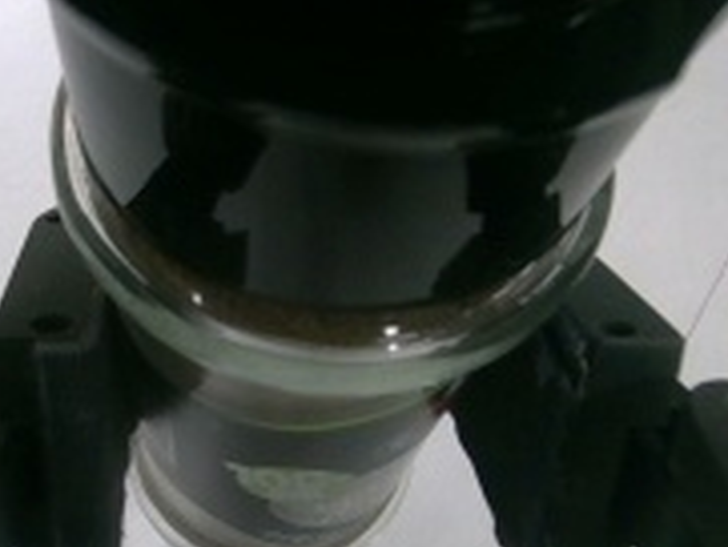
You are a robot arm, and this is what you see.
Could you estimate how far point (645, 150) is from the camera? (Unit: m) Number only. 0.246
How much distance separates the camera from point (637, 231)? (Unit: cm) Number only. 23.1
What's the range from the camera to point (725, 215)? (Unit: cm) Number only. 24.0
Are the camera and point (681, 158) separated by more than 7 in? Yep.
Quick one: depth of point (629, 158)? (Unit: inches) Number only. 9.6
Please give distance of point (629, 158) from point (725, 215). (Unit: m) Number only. 0.028
